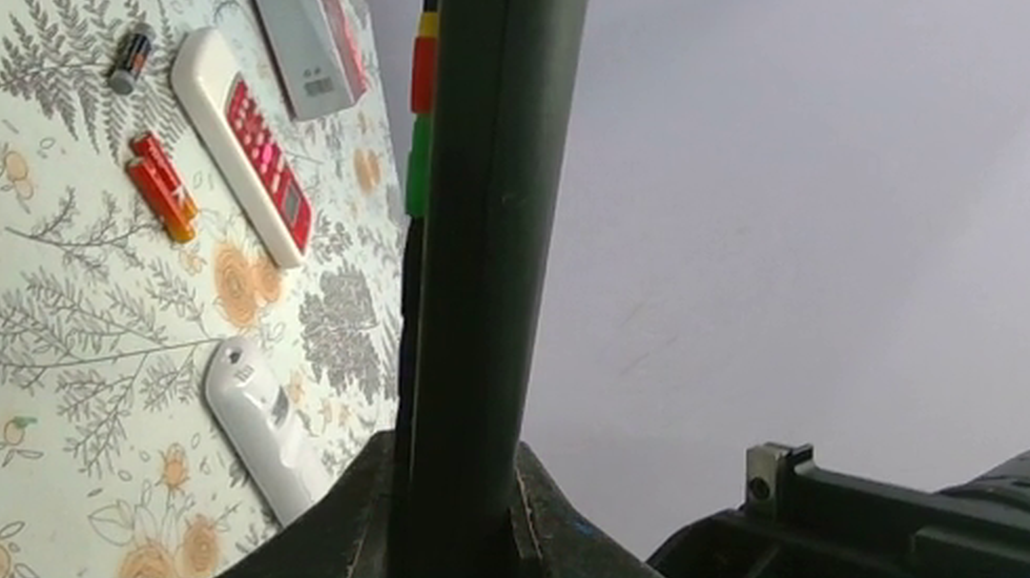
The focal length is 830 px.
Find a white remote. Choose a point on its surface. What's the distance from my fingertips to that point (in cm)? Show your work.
Where the fingertips would meet: pixel (455, 456), depth ≈ 14.9 cm
White remote: pixel (211, 87), depth ≈ 40.3 cm
Ahead = object depth - fingertip depth = 40.3 - 14.9 = 25.4 cm
Right of the fingertips ≈ -12.2 cm
Down from the fingertips ≈ -15.0 cm
Distance = sqrt(ahead^2 + right^2 + down^2) = sqrt(25.4^2 + (-12.2)^2 + (-15.0)^2) = 31.9 cm
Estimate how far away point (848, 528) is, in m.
0.201
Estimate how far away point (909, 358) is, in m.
0.744
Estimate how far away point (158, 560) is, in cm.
32.4
